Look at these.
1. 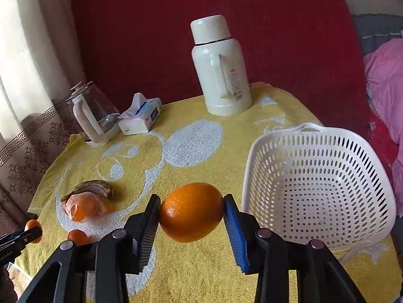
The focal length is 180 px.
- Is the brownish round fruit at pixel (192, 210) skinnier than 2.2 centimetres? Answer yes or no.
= no
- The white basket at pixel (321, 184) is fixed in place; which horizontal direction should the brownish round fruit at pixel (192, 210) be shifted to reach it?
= right
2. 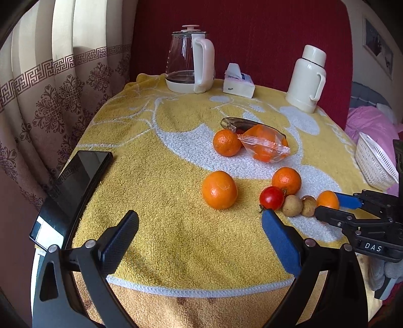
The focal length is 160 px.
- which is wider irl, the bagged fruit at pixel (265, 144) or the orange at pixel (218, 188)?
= bagged fruit
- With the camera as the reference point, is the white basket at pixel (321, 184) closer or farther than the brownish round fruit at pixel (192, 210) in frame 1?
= farther
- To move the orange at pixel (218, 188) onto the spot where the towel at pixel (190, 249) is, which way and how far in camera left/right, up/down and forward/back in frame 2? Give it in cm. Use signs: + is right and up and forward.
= [-2.7, -5.5, -2.1]
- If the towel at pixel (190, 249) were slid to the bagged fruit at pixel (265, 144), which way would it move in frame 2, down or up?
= up
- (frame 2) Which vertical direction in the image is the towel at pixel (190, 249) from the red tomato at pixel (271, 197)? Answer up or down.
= down
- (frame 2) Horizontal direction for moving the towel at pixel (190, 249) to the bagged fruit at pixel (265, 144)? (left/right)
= right
